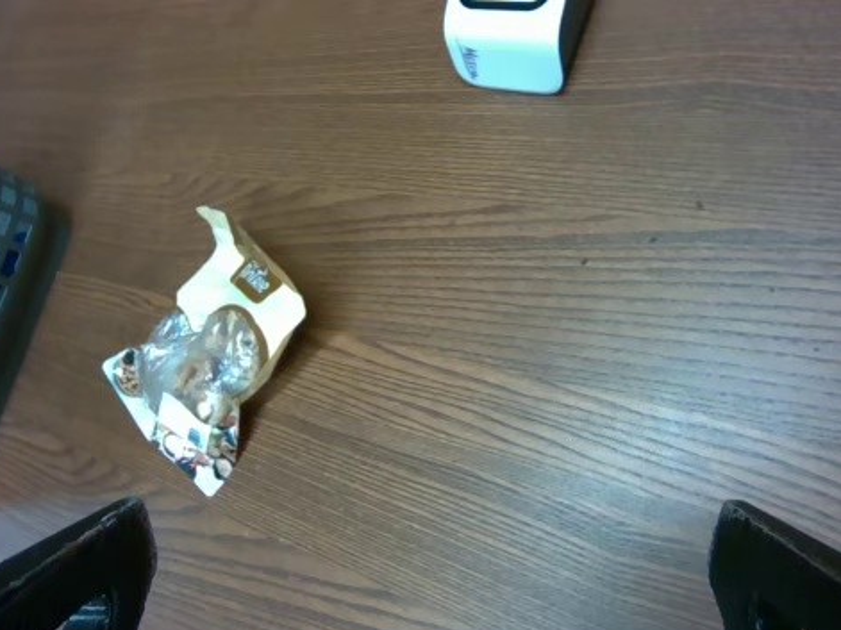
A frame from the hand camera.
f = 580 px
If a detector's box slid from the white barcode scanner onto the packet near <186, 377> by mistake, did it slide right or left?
left
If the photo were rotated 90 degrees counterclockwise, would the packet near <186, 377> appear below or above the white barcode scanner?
below
